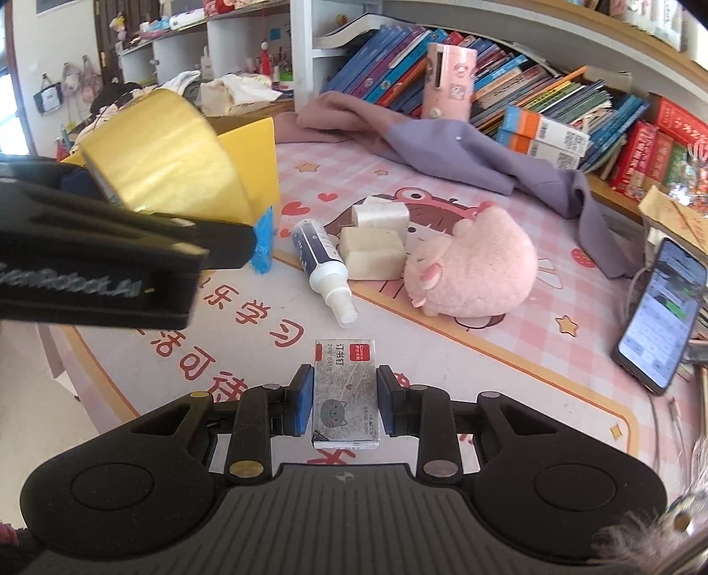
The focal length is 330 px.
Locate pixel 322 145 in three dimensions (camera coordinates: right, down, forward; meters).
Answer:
(-0.034, -0.266, 0.547)

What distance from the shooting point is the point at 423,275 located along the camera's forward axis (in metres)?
0.234

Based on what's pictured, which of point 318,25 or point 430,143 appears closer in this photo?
point 430,143

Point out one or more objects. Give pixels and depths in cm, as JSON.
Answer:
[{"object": "dark blue label", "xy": [321, 257], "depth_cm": 26.7}, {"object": "pink checked cartoon mat", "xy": [500, 354], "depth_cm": 23.7}, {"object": "pink plush pig", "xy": [478, 266], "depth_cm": 22.3}]

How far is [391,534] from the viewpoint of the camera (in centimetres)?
4.0

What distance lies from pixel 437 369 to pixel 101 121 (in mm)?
1100

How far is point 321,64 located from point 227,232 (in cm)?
66.9

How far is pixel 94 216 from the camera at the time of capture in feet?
0.209

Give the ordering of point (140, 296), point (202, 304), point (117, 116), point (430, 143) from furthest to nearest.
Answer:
point (430, 143)
point (202, 304)
point (117, 116)
point (140, 296)

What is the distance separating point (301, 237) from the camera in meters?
0.293

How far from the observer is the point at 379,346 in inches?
9.65

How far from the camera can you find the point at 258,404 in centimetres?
8.5

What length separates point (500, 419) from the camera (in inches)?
2.87

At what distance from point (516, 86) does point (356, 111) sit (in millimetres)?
295

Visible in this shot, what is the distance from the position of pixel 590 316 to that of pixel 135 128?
37.5cm

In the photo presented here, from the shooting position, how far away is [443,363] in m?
0.233

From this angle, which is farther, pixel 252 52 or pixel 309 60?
pixel 252 52

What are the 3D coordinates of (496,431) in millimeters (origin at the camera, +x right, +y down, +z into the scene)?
(37, 32, 67)
